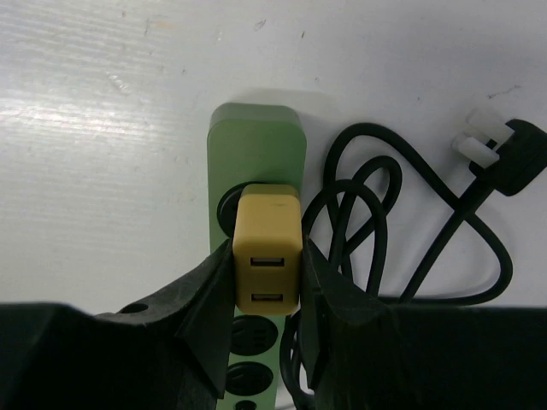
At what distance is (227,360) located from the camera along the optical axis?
0.104 metres

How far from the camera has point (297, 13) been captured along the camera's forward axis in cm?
14.9

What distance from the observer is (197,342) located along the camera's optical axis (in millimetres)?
70

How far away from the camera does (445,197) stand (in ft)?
0.639

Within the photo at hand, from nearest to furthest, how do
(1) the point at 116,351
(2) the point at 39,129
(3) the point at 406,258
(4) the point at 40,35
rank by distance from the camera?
(1) the point at 116,351 → (4) the point at 40,35 → (2) the point at 39,129 → (3) the point at 406,258

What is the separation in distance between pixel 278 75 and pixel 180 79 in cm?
4.7

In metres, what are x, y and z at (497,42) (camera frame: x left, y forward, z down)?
(-0.106, 0.162, -0.079)

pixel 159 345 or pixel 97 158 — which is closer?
pixel 159 345

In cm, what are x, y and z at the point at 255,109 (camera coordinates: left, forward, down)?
(1.2, 16.0, -4.5)

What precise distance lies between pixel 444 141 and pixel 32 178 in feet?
0.741

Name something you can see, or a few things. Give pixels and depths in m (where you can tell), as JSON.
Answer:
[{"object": "black cord", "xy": [402, 231]}, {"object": "green power strip", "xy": [256, 145], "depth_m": 0.149}, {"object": "tan plug", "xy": [267, 224], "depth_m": 0.126}]

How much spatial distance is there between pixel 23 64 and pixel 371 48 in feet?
0.527

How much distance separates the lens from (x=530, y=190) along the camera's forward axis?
0.209 meters

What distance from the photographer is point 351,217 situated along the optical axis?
0.674 feet

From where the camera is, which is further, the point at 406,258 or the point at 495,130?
the point at 406,258

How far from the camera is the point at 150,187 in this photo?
18.7cm

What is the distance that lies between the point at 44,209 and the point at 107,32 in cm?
10.6

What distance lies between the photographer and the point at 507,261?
21.6cm
